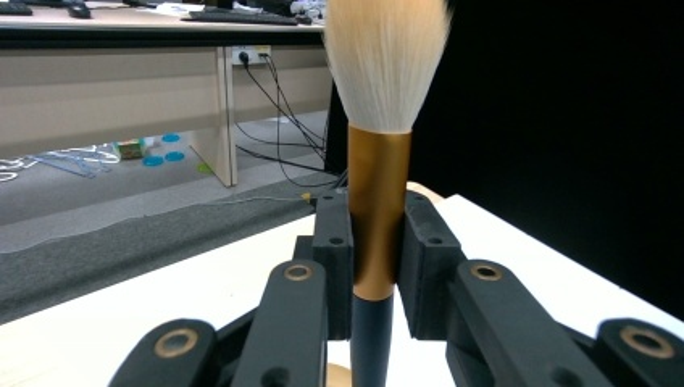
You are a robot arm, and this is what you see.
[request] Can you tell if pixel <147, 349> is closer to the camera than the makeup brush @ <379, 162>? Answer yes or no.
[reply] Yes
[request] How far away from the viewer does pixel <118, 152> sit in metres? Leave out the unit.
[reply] 1.80
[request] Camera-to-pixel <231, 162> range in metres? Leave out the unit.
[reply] 1.62
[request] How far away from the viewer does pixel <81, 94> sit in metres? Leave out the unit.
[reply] 1.15
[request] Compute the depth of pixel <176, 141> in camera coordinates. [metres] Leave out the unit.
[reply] 2.03
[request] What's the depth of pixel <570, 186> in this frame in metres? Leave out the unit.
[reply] 0.87
